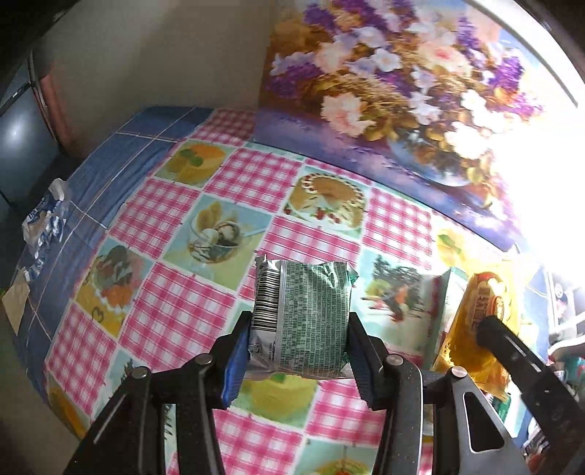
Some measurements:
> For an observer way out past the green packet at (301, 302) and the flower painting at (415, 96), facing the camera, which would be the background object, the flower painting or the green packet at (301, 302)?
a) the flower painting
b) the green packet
b
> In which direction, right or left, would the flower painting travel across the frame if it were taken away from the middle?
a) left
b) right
b
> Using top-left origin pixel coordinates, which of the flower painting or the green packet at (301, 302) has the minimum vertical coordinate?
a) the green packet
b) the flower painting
b
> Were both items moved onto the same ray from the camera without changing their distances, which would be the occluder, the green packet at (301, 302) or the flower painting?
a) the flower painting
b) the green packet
b
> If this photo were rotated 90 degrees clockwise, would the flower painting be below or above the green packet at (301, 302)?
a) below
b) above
a
